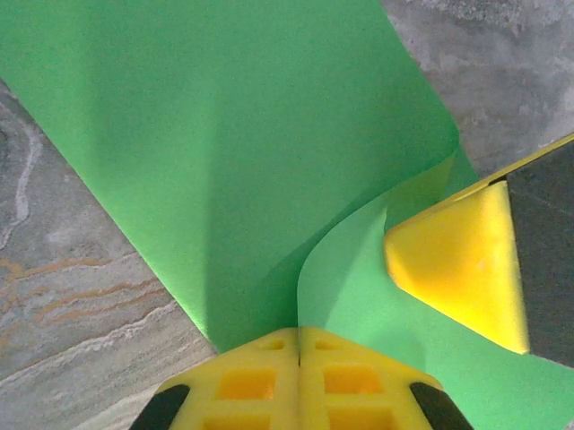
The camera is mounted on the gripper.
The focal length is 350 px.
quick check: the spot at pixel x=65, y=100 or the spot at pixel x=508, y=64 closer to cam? The spot at pixel x=65, y=100.
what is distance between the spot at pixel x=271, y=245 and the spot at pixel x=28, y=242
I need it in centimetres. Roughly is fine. 5 centimeters.
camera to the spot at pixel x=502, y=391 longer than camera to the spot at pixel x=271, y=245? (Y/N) Y.
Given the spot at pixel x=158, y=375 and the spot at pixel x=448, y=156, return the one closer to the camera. The spot at pixel x=158, y=375.
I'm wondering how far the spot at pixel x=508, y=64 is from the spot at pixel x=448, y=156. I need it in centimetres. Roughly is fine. 5 centimeters.
